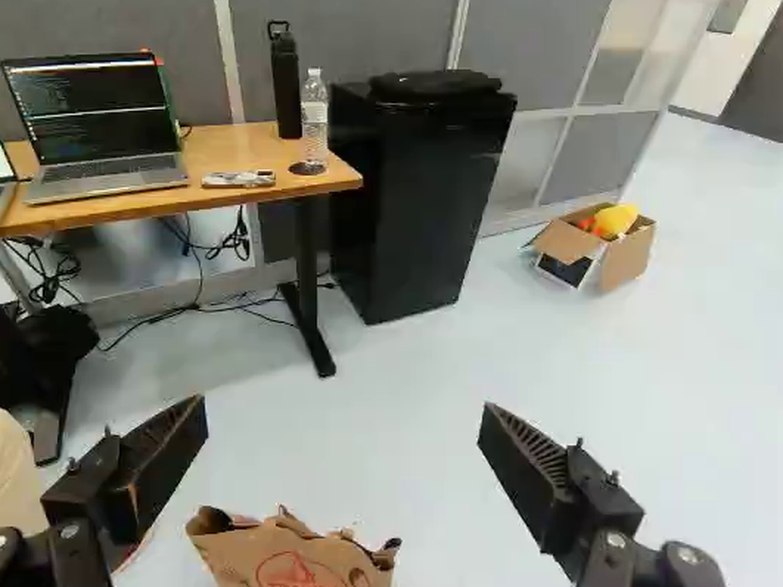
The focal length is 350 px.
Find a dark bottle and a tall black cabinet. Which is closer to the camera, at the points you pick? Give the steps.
Dark bottle: pixel (286, 86), depth ≈ 87.1 cm
Tall black cabinet: pixel (416, 196), depth ≈ 116.2 cm
Depths: 87.1 < 116.2
Closer to the camera: dark bottle
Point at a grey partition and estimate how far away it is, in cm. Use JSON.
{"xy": [364, 19], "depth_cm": 105.2}
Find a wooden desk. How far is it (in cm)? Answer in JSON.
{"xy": [249, 145], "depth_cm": 92.3}
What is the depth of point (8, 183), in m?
0.616
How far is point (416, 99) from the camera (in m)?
0.964
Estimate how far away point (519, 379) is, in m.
1.286
